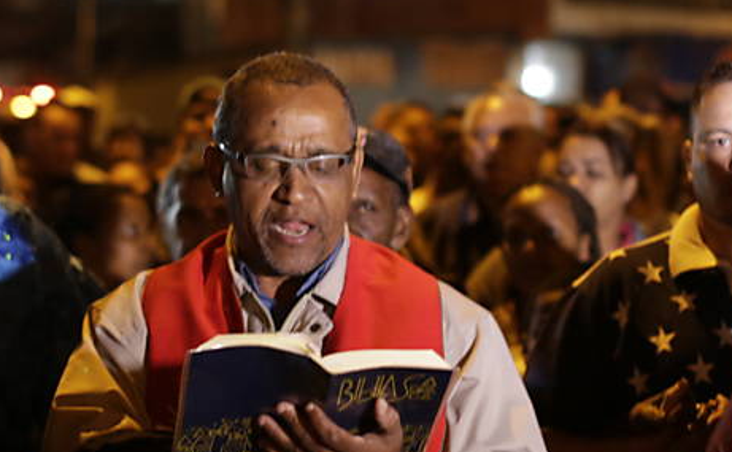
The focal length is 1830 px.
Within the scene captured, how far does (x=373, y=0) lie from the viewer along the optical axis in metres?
36.8

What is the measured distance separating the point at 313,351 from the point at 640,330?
1.48 meters

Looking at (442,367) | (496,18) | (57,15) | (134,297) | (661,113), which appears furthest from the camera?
(57,15)

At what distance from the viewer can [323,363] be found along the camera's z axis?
320 centimetres

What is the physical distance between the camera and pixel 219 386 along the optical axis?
10.6 feet

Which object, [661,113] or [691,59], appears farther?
[691,59]

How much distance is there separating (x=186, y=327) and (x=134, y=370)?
5.8 inches

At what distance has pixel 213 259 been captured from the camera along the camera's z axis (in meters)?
3.89

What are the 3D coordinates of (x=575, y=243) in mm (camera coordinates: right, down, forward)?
(759, 64, 6649)

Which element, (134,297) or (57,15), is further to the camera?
(57,15)

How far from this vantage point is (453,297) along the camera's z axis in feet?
12.7

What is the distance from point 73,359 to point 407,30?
3212 centimetres

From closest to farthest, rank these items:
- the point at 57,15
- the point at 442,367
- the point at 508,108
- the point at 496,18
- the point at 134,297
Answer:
the point at 442,367 → the point at 134,297 → the point at 508,108 → the point at 496,18 → the point at 57,15

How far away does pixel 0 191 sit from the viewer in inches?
283

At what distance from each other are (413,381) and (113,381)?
80cm

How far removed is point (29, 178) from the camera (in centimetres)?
1010

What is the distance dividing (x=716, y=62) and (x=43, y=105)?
21.6 ft

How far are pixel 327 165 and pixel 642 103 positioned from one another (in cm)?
834

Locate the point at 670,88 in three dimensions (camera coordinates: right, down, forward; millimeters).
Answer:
(2154, -975, 13022)

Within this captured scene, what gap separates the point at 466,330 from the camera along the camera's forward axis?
12.4 ft

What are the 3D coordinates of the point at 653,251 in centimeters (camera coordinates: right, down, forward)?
(73, 7, 468)

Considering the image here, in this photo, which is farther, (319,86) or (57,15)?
(57,15)

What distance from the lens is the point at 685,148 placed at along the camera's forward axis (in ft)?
15.7
